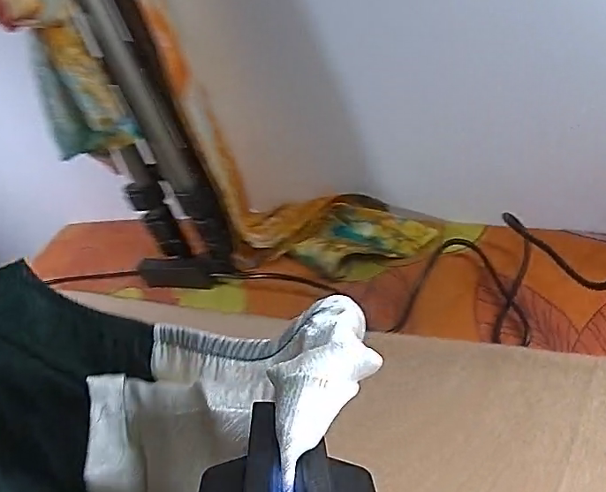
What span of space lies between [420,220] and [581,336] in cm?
14.4

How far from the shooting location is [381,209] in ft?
1.263

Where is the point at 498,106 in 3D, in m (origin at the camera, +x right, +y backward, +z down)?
(0.122, -0.312, -0.087)

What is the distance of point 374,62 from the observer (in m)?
0.322

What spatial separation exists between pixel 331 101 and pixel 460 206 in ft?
0.369

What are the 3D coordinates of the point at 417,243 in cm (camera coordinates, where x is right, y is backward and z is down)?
(8.2, -37.9, -0.2)

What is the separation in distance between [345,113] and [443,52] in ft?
0.252

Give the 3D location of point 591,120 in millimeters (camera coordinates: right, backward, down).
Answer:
(179, -294, -78)

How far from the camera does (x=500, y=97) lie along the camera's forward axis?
309mm

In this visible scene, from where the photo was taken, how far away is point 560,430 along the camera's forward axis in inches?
10.05

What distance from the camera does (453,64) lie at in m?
0.308

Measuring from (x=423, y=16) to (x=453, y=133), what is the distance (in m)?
0.078

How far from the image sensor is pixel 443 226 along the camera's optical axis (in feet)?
1.269

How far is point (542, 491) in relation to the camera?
0.228 meters

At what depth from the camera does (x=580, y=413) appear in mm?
256

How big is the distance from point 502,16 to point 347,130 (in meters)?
0.127

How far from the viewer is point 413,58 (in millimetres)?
314
